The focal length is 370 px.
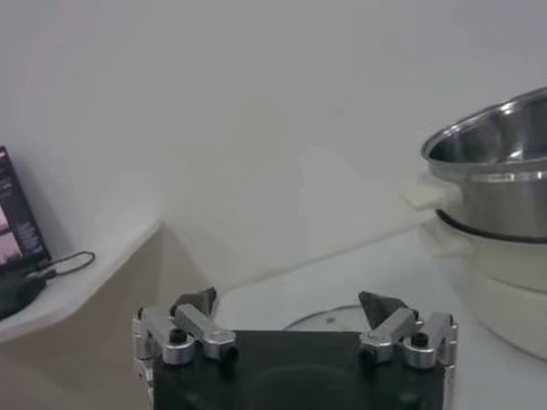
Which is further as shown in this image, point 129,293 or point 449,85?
point 129,293

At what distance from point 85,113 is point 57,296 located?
38.1cm

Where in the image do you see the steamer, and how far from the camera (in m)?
(540,167), 0.279 m

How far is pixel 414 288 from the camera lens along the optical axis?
0.559 meters

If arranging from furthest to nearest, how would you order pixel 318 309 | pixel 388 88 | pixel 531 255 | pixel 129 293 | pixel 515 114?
1. pixel 129 293
2. pixel 388 88
3. pixel 318 309
4. pixel 515 114
5. pixel 531 255

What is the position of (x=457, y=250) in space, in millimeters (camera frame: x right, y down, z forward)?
(193, 47, 382)

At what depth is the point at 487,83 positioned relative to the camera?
0.645 metres

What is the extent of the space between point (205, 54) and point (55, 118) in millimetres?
334

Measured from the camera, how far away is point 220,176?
737 millimetres

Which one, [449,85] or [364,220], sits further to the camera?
[364,220]

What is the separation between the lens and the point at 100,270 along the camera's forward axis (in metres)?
0.565

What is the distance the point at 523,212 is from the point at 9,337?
0.598 metres

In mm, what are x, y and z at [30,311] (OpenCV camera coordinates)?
(-332, 145, 497)

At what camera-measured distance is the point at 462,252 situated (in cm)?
38.0

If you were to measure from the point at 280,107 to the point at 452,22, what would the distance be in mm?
329

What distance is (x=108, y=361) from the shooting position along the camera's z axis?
0.891 meters

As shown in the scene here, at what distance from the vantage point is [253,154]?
71.9 centimetres

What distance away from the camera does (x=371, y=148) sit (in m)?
0.698
